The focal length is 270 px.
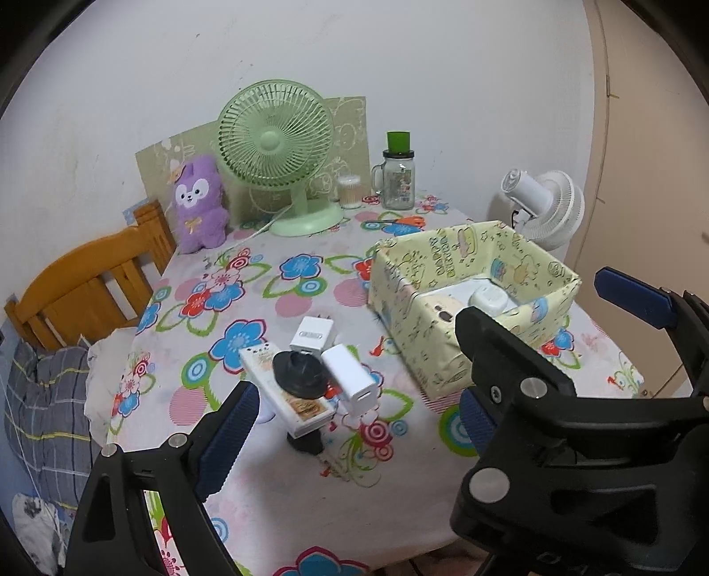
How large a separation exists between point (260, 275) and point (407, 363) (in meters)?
0.30

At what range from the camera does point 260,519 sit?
0.17 m

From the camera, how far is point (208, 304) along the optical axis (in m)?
0.40

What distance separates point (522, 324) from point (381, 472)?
0.567 feet

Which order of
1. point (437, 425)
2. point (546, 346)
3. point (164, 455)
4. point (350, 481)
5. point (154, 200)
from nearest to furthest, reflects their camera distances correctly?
point (164, 455) → point (350, 481) → point (437, 425) → point (546, 346) → point (154, 200)

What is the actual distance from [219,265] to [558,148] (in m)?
1.23

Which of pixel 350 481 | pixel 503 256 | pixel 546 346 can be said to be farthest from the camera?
pixel 503 256

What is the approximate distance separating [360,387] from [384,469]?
0.255 ft

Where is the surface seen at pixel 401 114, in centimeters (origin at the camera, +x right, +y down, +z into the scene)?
(11.5, -51.2, 57.6)

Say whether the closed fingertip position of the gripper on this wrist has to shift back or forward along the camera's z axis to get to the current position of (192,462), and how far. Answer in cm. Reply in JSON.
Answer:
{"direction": "back", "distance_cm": 6.9}

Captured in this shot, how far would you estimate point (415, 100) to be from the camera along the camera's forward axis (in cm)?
55.4

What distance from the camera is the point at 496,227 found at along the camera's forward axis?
1.078 feet

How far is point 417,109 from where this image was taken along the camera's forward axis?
0.57 meters

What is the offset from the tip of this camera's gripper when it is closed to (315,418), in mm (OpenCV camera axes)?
(-37, 61, 93)

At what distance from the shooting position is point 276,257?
486 millimetres

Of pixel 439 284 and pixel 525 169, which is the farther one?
pixel 525 169

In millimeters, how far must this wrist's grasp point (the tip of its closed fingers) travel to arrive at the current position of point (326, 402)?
127

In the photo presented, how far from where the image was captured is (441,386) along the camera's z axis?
0.22m

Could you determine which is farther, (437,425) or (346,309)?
(346,309)

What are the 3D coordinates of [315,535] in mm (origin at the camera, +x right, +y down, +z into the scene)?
(-34, 183, 162)

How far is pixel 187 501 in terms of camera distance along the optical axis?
4.6 centimetres

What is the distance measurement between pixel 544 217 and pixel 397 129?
506mm

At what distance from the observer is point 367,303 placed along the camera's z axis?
1.210 ft

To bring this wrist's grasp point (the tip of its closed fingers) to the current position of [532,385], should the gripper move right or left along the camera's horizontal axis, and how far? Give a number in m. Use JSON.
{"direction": "right", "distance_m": 0.041}

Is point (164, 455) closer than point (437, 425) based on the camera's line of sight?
Yes

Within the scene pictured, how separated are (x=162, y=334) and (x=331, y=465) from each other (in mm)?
332

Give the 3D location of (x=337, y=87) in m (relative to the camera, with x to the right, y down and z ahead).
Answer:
(-0.048, -0.536, 0.495)
